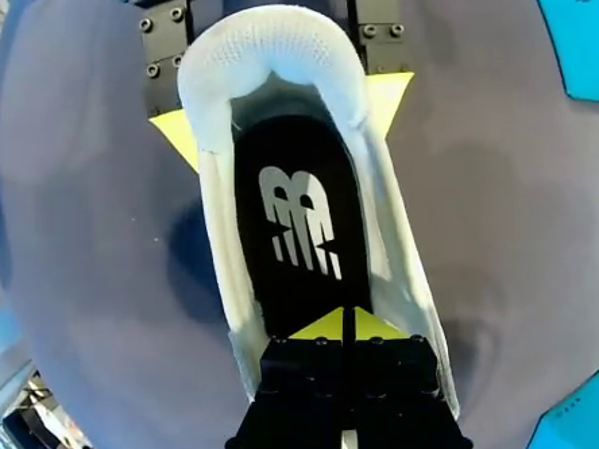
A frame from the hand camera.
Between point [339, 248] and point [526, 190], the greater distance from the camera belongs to point [526, 190].
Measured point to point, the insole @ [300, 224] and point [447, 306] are 0.131m apart.
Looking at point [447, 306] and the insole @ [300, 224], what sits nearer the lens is the insole @ [300, 224].
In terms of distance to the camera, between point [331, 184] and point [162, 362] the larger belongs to point [162, 362].
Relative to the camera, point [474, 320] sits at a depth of 0.182m.
